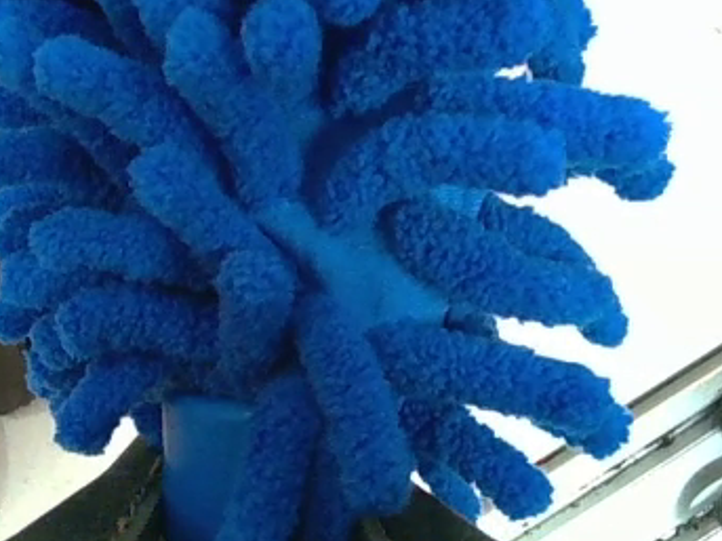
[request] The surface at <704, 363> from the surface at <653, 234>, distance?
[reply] 4.9 cm
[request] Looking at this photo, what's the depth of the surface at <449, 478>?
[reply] 10.7 cm
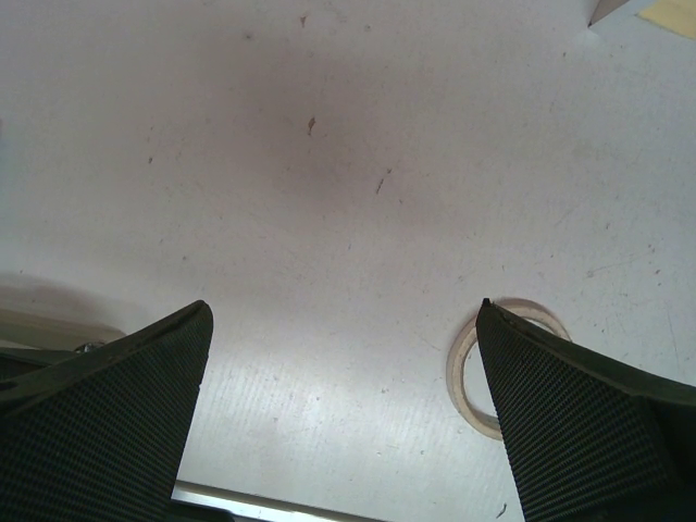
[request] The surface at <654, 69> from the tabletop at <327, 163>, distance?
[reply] 24.2 cm
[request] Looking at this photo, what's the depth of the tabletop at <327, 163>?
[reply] 26.6 cm
